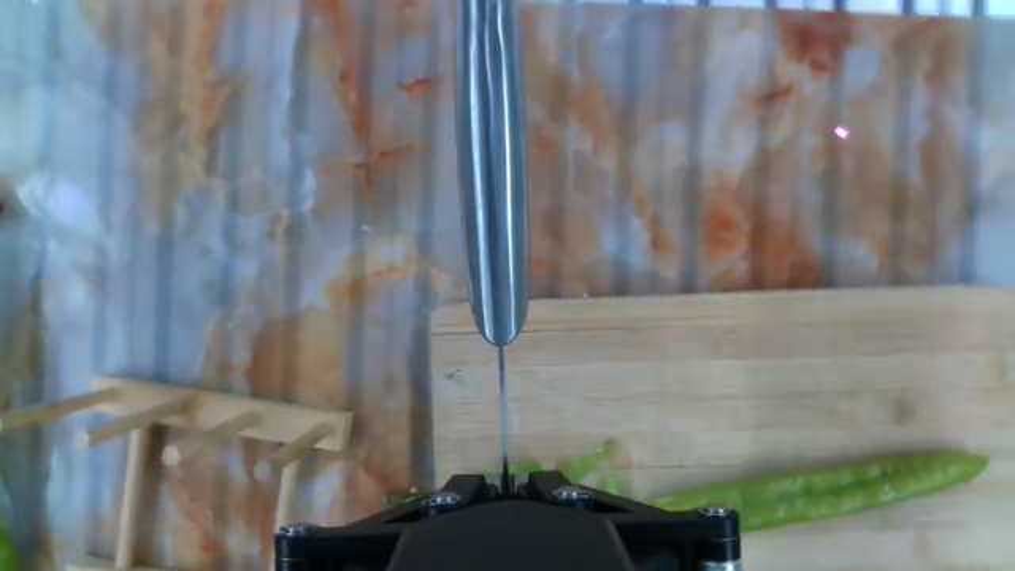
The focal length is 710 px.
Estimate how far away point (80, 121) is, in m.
0.452
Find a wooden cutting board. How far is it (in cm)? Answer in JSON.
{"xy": [741, 386], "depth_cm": 41.1}
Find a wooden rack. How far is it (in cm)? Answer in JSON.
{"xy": [224, 417], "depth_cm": 42.8}
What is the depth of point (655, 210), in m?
0.432
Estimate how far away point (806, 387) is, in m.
0.409
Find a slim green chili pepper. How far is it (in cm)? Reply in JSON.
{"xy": [777, 500], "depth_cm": 39.0}
